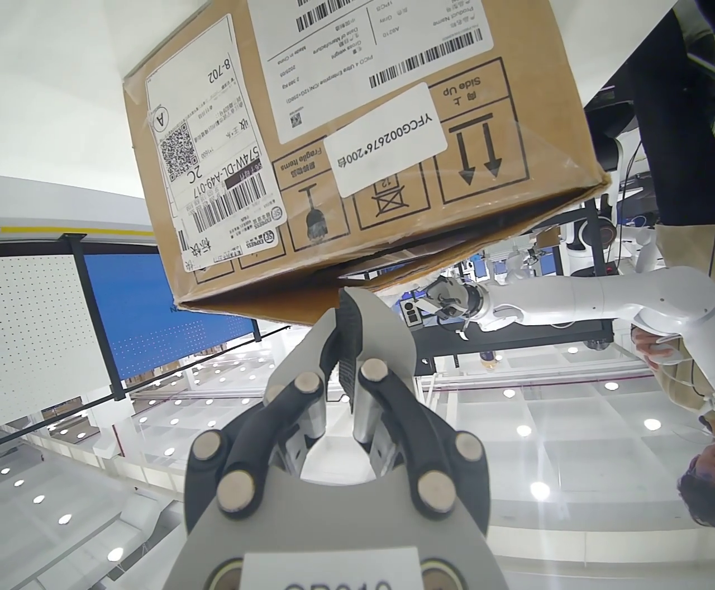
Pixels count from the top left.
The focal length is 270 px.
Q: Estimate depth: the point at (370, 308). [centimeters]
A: about 10.1cm
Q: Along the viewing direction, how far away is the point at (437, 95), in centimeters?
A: about 11.0cm
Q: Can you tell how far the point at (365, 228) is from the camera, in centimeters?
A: about 12.9cm
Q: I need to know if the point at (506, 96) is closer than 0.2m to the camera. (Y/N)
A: Y
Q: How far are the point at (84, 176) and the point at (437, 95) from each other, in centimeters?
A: about 35.1cm
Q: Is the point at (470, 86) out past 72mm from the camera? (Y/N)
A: Y
